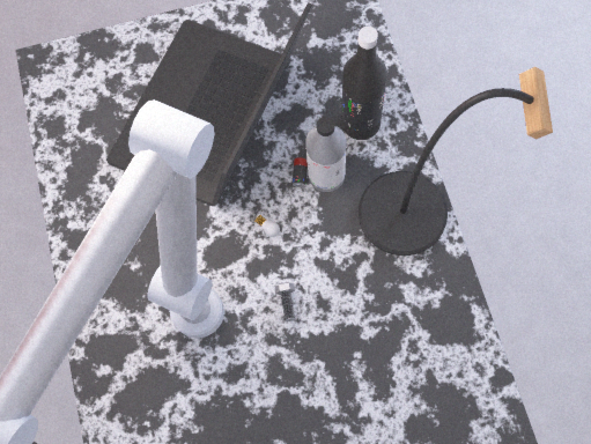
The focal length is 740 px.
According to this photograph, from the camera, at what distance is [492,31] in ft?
8.327

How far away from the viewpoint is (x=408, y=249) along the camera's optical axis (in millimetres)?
1334

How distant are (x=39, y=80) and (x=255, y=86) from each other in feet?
1.430

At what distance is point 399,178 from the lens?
1.379 meters

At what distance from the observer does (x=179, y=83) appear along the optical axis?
147.3 cm

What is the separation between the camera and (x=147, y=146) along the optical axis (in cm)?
86.9

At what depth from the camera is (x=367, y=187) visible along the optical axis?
1.380 meters

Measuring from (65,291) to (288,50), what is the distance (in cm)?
59.0

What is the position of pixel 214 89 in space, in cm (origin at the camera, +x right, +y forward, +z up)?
(-15.9, 146.4, 26.0)

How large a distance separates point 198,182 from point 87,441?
1.640 ft

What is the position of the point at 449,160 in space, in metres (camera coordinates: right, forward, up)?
(0.498, 2.391, 0.200)

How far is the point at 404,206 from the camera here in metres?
1.320

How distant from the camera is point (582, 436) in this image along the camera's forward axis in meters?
2.093

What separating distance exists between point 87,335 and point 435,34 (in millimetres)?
1711

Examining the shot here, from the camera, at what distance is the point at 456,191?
7.724 ft

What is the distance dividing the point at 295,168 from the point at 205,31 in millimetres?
358

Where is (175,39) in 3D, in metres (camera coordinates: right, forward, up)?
(-0.242, 1.507, 0.367)

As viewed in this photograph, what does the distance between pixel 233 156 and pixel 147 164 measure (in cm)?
33.5
